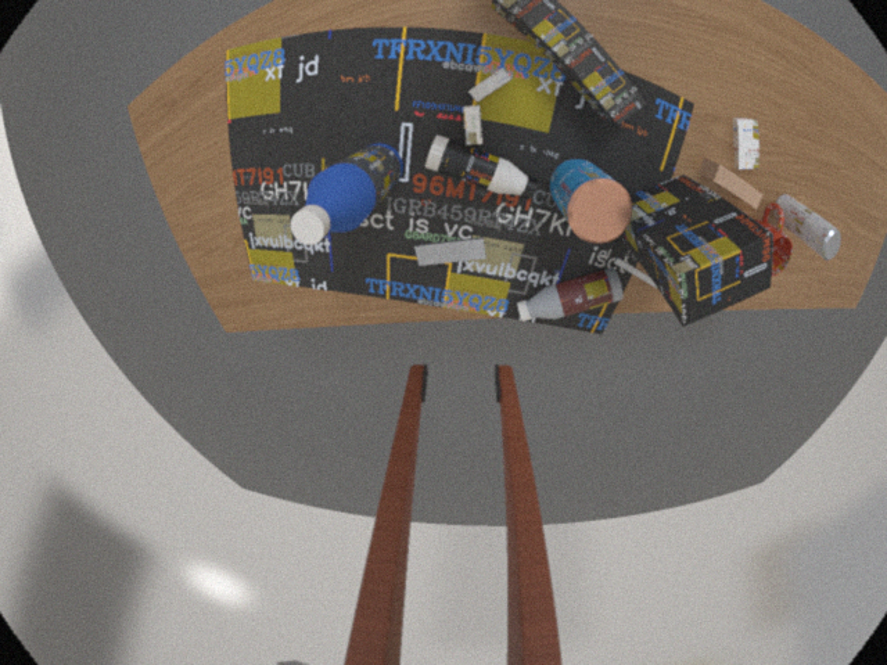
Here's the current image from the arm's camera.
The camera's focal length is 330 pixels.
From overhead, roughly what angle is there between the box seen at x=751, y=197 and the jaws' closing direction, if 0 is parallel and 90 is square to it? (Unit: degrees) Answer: 11 degrees.
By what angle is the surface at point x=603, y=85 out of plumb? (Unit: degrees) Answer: 90 degrees.
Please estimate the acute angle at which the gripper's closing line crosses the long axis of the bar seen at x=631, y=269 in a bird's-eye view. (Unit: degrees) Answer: 22 degrees.
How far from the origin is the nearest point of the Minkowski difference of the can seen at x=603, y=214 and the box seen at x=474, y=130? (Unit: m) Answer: 0.10 meters.
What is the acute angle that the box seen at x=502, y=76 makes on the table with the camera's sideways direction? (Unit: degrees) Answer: 40 degrees.
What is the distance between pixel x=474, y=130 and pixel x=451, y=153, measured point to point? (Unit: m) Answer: 0.04 meters.
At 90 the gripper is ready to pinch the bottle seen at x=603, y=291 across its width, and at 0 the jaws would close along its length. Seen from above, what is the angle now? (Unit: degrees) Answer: 24 degrees.
